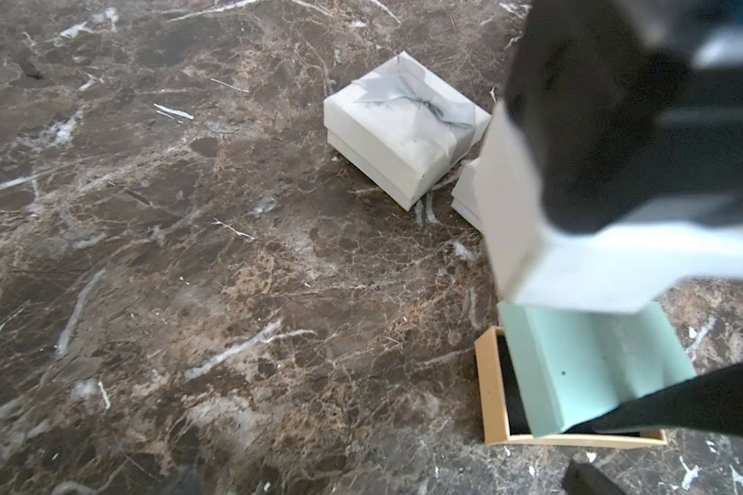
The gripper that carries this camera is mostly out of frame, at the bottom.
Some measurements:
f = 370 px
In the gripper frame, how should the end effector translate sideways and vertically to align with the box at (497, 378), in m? It's 0.052 metres to the right and 0.026 metres down in the gripper's frame.
